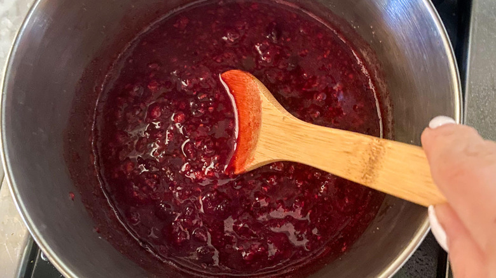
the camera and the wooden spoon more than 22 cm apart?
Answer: yes
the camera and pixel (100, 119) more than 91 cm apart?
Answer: no
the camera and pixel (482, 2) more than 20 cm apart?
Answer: yes
